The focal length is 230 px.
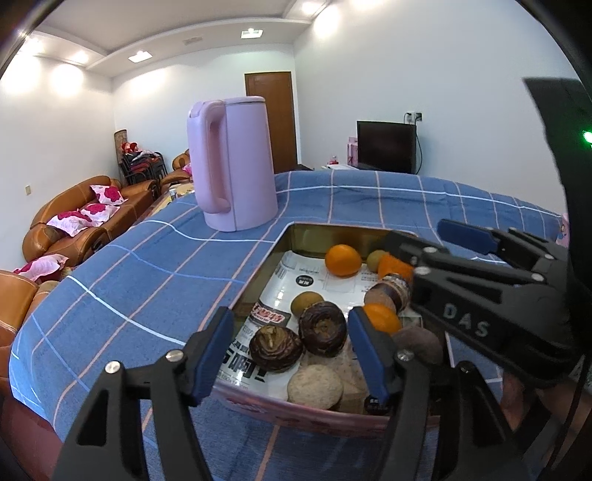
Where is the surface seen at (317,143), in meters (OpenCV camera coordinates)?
(0.436, -1.731, 3.262)

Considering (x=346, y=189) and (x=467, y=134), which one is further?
(x=467, y=134)

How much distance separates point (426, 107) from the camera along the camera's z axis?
1.16 meters

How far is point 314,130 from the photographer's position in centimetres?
321.6

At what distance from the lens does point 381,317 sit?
0.15 metres

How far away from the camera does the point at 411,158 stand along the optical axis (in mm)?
1344

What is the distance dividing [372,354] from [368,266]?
170 mm

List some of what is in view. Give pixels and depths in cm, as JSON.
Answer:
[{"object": "tall pink kettle", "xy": [232, 162], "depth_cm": 30.4}, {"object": "blue checked cloth", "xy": [147, 259], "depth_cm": 27.4}, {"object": "shallow rectangular tin", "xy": [296, 416], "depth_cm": 9.3}]

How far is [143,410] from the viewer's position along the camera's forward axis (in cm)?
11.0

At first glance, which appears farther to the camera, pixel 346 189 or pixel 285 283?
pixel 346 189

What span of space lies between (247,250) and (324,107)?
126.27 inches

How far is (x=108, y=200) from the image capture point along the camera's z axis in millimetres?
2008

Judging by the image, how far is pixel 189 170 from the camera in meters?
2.94

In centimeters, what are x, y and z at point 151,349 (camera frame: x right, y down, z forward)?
(-12.3, 8.6, 16.0)

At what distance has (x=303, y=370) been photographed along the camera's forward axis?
120 mm

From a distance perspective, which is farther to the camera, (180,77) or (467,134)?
(180,77)

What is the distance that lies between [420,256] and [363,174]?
0.34 meters

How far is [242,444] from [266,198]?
1.116 feet
